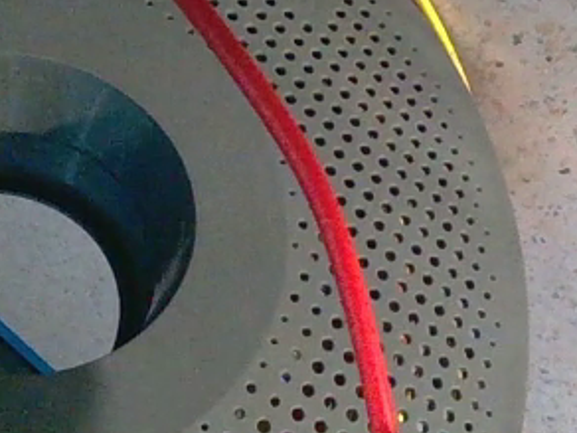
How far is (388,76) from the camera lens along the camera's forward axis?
0.542ft

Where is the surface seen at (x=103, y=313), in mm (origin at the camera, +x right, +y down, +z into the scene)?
(-98, 52, 435)

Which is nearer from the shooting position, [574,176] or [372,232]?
[372,232]

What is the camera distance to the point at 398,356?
0.143m

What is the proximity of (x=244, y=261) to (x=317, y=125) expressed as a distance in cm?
3.3

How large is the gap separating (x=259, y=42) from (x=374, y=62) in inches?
1.01

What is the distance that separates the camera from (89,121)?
0.510 ft

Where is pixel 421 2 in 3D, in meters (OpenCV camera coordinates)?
(0.032, -0.050, 0.180)

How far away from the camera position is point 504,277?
0.159m

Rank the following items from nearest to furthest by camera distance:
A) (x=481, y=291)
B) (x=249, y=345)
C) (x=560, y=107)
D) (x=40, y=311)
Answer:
(x=249, y=345) < (x=481, y=291) < (x=560, y=107) < (x=40, y=311)

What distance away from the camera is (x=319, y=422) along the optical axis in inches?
5.24

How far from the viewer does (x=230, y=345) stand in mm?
132

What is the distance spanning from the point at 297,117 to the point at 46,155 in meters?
0.055

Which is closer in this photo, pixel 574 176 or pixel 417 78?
pixel 417 78

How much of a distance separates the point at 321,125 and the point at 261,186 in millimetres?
19

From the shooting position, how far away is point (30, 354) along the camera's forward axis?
593 mm

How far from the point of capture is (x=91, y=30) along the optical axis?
0.145m

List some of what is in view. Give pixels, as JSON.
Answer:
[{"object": "red cable", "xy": [293, 153]}]
